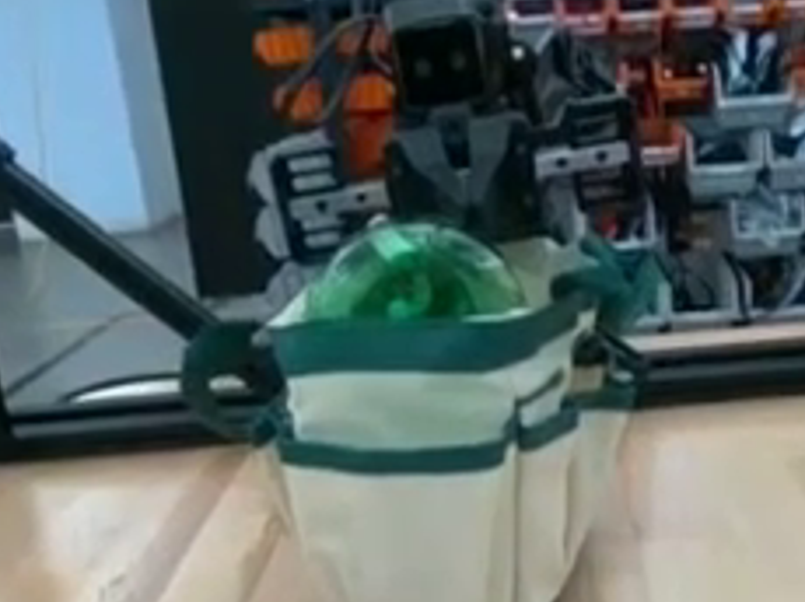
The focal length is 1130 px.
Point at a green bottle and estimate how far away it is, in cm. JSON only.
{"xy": [411, 271], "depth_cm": 43.3}
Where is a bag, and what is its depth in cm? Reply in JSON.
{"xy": [442, 428], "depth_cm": 41.5}
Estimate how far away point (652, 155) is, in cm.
227.9
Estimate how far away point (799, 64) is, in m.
2.239
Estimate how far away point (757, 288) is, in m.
2.401
